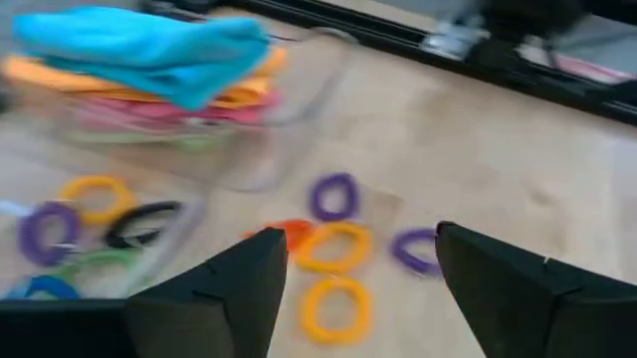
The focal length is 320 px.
What's the z-distance of the spot at pixel column 222, row 260 from the camera? Round it. Reply in plain English.
Answer:
It's about 8 cm away.
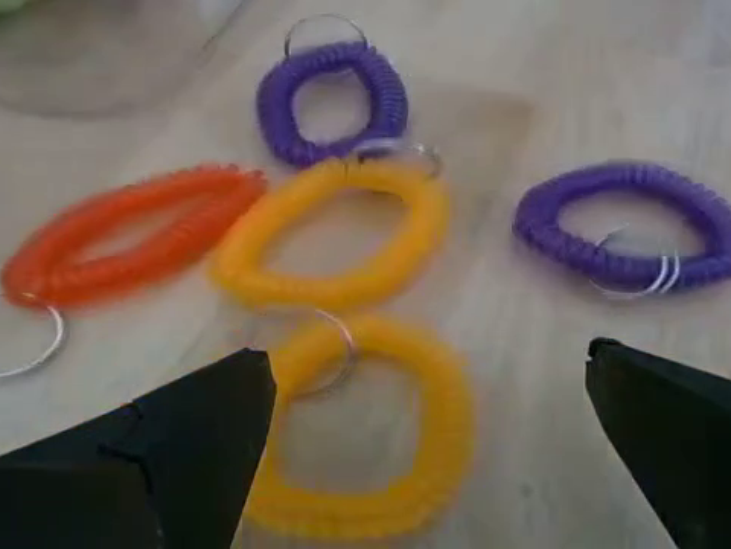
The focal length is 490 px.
What's the z-distance of the spot at pixel column 617, row 418 from the camera? Round it. Reply in plain English.
Answer:
It's about 9 cm away.
